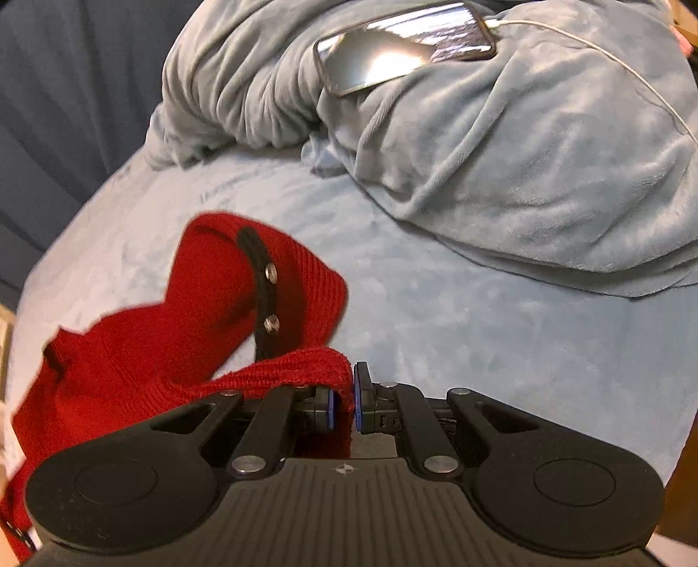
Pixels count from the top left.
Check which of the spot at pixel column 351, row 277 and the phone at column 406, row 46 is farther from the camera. the spot at pixel column 351, row 277
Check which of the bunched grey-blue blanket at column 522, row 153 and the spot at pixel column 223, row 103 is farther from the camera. the spot at pixel column 223, row 103
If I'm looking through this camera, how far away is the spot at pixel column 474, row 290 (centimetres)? 26.4 centimetres
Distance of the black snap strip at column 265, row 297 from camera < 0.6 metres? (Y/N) Y
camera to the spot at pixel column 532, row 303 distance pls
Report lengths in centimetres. 23.8 centimetres
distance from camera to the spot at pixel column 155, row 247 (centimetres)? 50.1 centimetres
